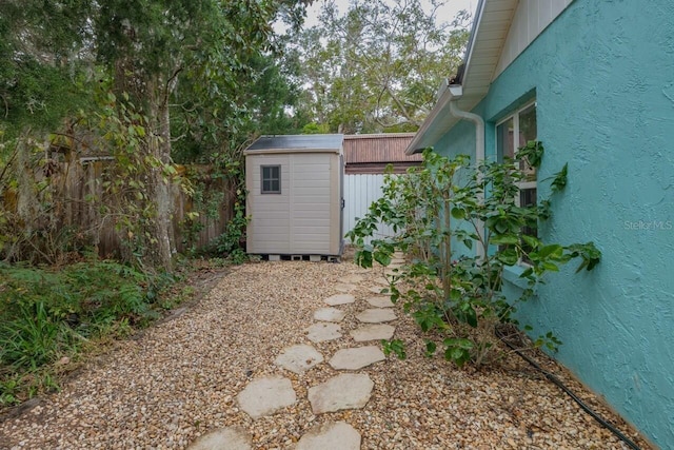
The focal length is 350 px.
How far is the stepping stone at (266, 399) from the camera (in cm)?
199.8
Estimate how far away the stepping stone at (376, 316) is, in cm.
337.9
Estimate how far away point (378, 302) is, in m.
3.857
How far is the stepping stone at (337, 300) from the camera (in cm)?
395.6
